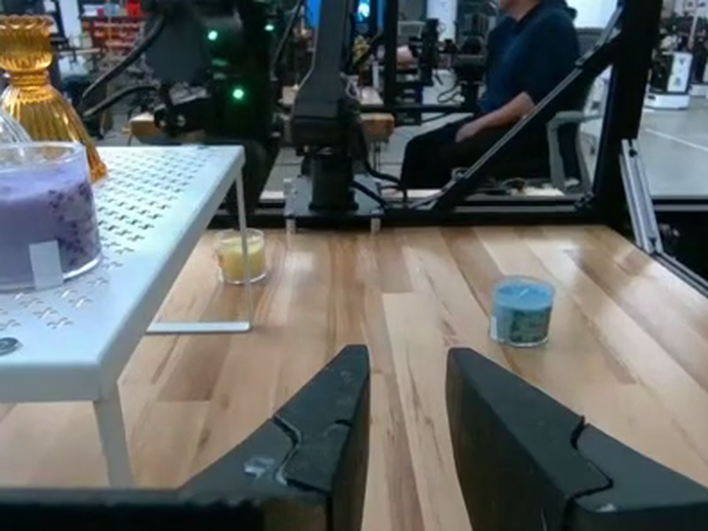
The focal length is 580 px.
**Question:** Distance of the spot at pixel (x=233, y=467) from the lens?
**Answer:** Its depth is about 0.063 m.

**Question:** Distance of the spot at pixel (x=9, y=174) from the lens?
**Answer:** Its depth is about 0.195 m.

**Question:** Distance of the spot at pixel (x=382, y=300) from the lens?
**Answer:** Its depth is about 0.561 m.

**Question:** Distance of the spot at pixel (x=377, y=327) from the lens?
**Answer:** Its depth is about 0.509 m.

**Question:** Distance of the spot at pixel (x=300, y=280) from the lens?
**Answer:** Its depth is about 0.606 m.

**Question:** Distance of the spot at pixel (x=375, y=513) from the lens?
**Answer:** Its depth is about 0.314 m.

